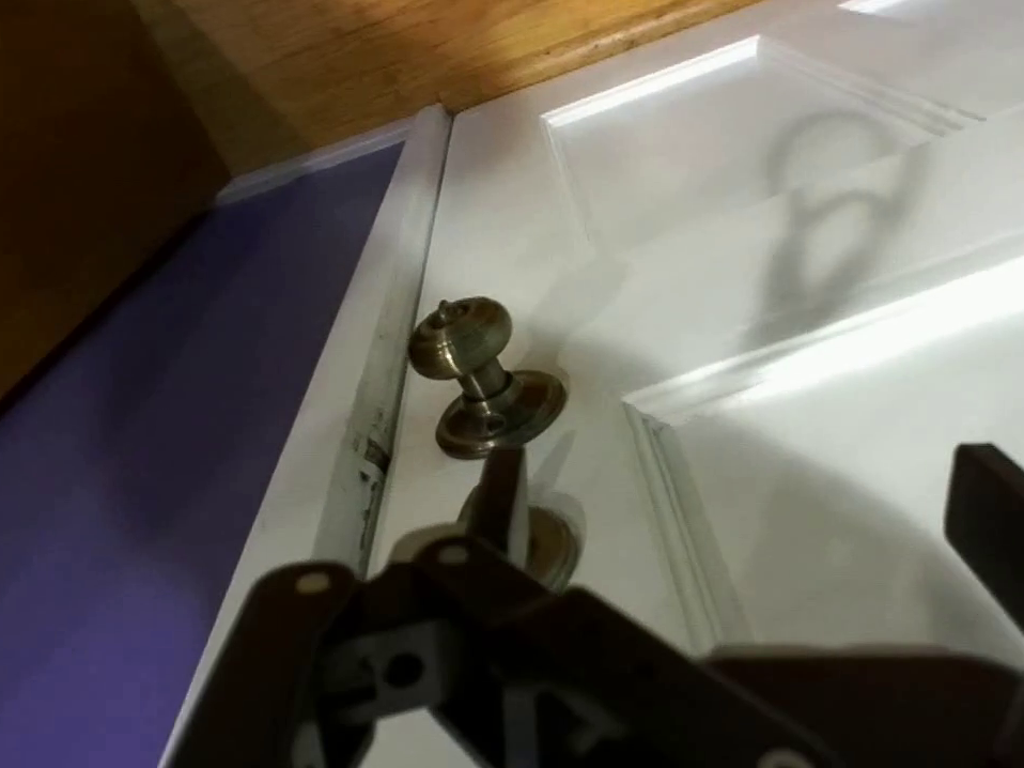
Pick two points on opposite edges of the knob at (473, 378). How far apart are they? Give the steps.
Real span ≈ 7.5 cm
Opposite edges: (427, 317), (523, 444)
Apparent span = √((523 - 427)² + (444 - 317)²) = 159 px
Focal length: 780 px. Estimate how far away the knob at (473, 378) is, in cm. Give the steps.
Depth = focal length × real span / apparent span = 780 × 7.5 / 159 = 36.8 cm
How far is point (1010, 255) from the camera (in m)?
0.370
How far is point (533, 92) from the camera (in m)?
1.109
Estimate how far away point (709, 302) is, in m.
0.427
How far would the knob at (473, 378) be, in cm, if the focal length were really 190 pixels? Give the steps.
Depth = focal length × real span / apparent span = 190 × 7.5 / 159 = 9.0 cm
